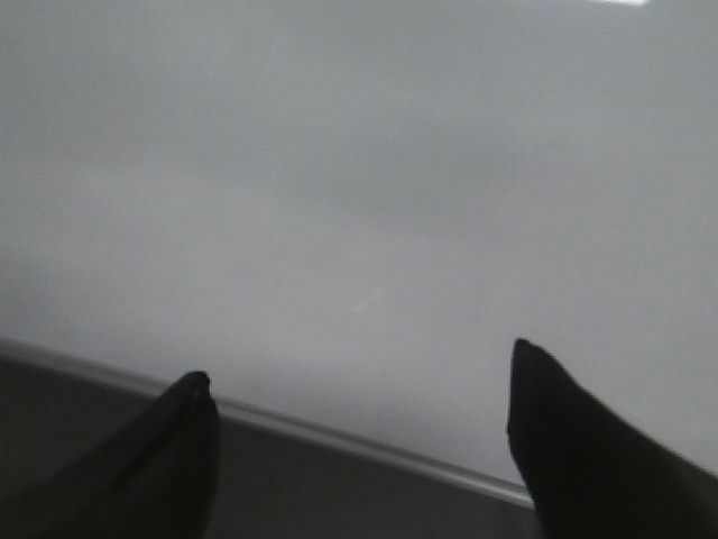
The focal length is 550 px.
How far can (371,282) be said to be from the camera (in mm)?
339

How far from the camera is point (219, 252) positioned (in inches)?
13.93

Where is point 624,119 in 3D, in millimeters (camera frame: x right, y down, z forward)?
(134, -68, 278)

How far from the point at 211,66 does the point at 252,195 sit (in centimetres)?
7.5

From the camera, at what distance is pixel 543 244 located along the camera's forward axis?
308 mm

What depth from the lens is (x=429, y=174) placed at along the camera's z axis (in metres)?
0.307

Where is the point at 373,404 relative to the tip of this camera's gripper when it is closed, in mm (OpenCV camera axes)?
(9, 67, 252)

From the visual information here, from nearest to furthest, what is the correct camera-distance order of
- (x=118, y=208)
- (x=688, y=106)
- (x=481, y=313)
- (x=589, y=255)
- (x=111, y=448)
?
(x=111, y=448), (x=688, y=106), (x=589, y=255), (x=481, y=313), (x=118, y=208)

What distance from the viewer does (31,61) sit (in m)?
0.328

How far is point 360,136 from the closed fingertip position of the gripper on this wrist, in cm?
21.4

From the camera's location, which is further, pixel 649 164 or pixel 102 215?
pixel 102 215

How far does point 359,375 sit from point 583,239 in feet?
0.528

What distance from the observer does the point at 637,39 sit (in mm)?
265

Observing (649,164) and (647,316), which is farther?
(647,316)

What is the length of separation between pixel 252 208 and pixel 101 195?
4.05 inches

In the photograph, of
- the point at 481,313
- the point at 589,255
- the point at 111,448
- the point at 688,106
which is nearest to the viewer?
the point at 111,448

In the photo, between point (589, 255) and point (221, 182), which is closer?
point (589, 255)

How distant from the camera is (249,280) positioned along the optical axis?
357 millimetres

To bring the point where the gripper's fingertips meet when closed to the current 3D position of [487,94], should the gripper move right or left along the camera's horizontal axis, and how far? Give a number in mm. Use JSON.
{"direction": "right", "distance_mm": 65}

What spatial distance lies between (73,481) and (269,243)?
0.272 meters

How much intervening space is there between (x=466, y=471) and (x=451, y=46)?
267 mm

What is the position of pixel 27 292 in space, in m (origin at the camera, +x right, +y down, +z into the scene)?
(-0.237, 0.026, 0.404)

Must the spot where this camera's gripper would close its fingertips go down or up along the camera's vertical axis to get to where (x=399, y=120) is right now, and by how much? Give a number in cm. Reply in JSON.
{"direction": "up", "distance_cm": 10.5}

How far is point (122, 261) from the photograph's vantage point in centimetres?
37.4

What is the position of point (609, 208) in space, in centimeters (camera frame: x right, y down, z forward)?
(13.4, -2.6, 29.4)

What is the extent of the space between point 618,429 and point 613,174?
0.234 m

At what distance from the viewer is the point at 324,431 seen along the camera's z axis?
1.266 ft
